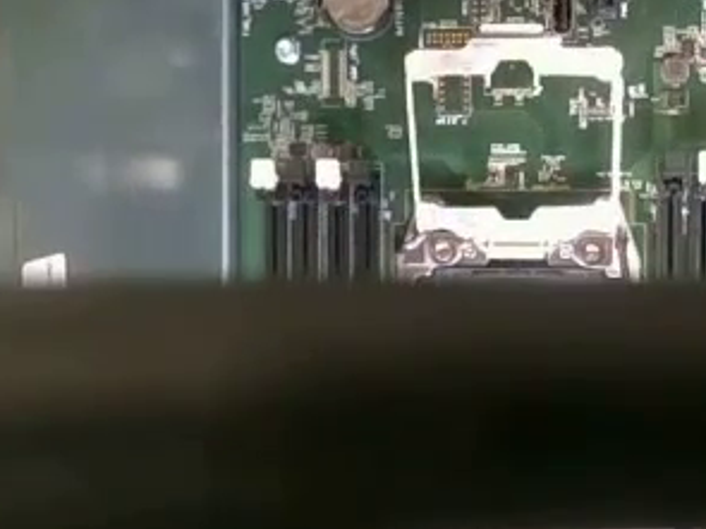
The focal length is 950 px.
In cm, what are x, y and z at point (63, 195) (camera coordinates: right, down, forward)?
(-5.9, -1.5, 20.2)

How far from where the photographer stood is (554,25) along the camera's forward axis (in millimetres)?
274

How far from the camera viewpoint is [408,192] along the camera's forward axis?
30.2 cm

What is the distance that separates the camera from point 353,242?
30.4 cm

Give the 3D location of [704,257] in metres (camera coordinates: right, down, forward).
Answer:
(0.108, -0.002, 0.281)

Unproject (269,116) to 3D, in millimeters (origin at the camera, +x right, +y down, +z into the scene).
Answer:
(-27, -48, 310)

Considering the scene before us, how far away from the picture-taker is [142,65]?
0.792 feet

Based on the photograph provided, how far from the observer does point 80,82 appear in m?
0.206

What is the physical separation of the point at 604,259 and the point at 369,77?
9.4cm

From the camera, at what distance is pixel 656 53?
0.922 feet

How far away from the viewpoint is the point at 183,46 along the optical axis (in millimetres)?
268

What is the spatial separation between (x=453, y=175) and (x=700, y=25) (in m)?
0.090

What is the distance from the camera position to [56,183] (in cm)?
19.8

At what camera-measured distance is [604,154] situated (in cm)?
28.7
